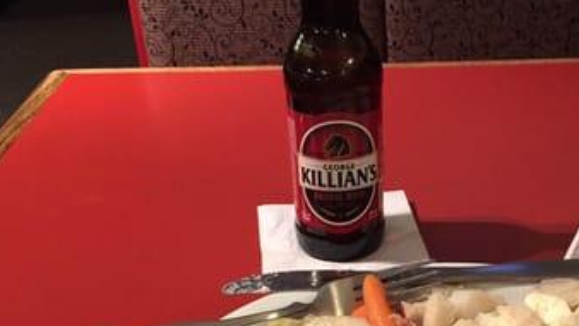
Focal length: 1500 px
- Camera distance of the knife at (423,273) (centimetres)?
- 86.4 cm.
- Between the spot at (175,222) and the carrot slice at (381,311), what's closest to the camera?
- The carrot slice at (381,311).
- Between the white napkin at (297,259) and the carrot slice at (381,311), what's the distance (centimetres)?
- 11.6 cm.
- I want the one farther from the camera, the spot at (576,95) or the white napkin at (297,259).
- The spot at (576,95).
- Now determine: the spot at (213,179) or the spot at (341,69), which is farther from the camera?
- The spot at (213,179).
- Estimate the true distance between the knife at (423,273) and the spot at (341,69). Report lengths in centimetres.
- 13.1 cm.
